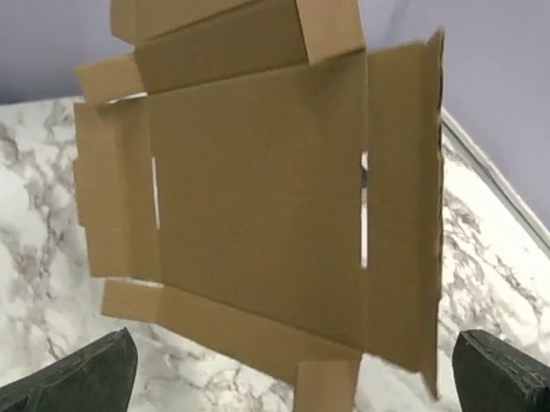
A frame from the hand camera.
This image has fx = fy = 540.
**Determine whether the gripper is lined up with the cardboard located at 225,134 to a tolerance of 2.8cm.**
no

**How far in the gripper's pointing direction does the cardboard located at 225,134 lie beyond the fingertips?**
16.8cm

